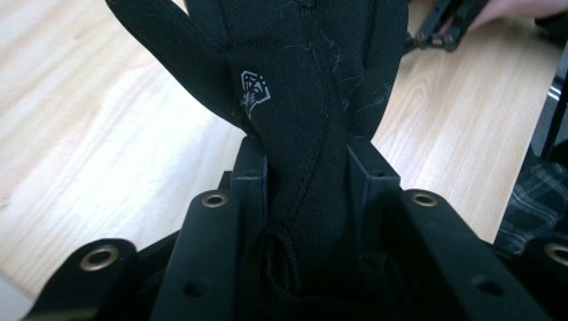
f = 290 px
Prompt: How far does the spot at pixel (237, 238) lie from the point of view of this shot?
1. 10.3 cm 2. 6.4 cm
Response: 2

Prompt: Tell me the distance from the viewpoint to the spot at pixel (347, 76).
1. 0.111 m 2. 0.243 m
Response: 1

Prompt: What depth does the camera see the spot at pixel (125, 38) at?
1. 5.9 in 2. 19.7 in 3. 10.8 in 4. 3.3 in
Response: 3

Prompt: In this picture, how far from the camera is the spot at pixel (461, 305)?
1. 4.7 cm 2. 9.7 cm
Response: 1

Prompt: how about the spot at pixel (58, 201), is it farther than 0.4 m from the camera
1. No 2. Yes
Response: 1

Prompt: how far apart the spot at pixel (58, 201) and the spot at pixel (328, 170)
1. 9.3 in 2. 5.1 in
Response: 1

